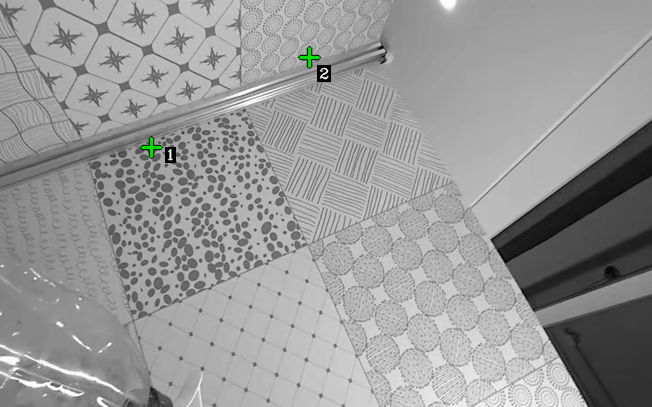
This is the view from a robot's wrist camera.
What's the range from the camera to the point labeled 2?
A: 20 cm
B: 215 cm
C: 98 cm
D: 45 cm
C: 98 cm

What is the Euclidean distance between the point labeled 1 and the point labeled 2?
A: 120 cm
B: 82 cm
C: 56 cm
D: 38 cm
D: 38 cm

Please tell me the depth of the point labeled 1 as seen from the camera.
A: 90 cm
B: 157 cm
A: 90 cm

